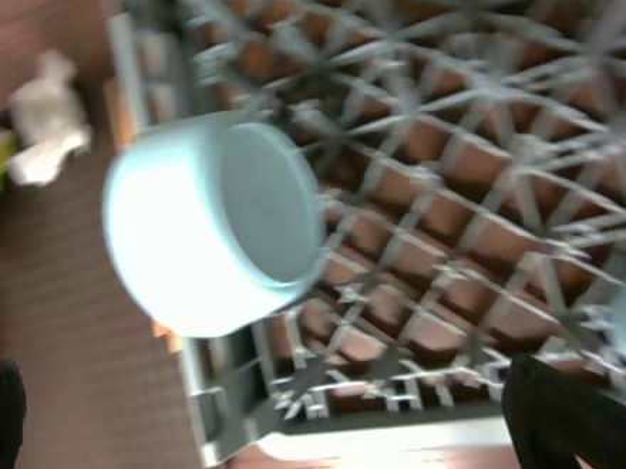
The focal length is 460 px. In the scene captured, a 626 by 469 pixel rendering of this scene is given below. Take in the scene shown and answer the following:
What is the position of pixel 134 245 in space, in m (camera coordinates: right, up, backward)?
(-0.078, -0.005, -0.195)

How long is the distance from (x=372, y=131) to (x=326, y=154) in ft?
0.118

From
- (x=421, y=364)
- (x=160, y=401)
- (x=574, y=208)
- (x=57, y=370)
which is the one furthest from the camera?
(x=57, y=370)

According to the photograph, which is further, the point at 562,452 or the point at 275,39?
the point at 275,39

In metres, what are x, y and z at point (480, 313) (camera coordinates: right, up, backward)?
(0.111, -0.053, -0.321)

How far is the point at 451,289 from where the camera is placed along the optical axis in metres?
0.326

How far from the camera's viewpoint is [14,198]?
17.84 inches

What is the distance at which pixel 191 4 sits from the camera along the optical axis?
0.373m

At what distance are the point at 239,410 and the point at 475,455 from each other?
16.2cm

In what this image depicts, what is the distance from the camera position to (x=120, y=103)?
0.409m

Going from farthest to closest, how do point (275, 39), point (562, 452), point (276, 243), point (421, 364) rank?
point (275, 39), point (421, 364), point (276, 243), point (562, 452)

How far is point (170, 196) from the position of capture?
190mm

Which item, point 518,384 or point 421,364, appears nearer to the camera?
point 518,384

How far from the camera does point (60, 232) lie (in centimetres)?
43.4

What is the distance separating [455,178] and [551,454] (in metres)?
0.257

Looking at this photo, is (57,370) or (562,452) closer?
(562,452)

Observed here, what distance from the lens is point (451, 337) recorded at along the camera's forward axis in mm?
324

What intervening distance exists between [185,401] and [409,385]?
192 mm

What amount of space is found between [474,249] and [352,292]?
0.086 m

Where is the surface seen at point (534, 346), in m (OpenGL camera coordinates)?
(0.141, -0.072, -0.311)

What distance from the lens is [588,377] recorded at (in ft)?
0.979

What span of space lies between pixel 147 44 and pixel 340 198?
17.7 centimetres

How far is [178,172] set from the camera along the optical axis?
0.628 feet
